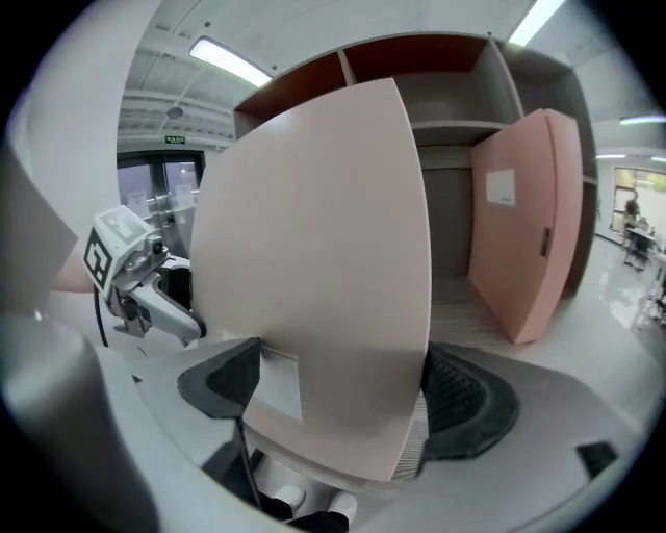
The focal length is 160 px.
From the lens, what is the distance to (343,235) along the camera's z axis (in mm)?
75

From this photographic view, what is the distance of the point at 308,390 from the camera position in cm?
8.0

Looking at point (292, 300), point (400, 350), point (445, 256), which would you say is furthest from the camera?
point (445, 256)

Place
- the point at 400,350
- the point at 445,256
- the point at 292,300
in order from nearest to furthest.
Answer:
the point at 400,350 < the point at 292,300 < the point at 445,256

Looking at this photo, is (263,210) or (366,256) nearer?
(366,256)

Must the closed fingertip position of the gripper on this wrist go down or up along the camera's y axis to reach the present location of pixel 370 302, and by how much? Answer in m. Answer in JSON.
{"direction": "up", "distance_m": 0.036}

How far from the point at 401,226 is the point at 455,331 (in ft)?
0.885

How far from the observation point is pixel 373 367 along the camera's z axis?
68 mm

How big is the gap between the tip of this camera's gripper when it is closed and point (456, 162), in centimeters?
43.7

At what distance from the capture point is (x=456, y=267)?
1.213 ft

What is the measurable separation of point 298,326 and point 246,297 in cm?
4.3

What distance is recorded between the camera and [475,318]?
0.757 ft

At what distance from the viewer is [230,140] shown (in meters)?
2.331

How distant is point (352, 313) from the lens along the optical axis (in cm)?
7.3

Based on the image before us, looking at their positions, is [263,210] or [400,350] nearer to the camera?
[400,350]

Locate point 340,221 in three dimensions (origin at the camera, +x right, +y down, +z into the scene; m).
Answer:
(0.003, -0.022, 0.076)

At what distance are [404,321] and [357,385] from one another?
0.144 ft

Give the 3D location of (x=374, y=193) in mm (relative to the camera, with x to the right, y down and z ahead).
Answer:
(18, -34, 70)

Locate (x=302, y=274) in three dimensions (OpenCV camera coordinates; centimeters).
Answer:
(-1.8, 0.5, 8.4)

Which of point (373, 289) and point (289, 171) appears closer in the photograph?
point (373, 289)

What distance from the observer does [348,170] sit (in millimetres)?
76

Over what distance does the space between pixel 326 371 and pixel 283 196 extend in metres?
0.106

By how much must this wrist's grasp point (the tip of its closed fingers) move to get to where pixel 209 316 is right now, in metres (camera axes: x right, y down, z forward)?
(-0.115, -0.003, 0.017)

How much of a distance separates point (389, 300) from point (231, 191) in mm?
141

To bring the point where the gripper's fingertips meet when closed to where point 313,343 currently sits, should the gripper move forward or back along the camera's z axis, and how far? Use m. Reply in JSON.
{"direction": "back", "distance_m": 0.026}

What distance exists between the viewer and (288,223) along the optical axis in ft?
0.289

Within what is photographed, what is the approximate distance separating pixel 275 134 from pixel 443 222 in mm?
403
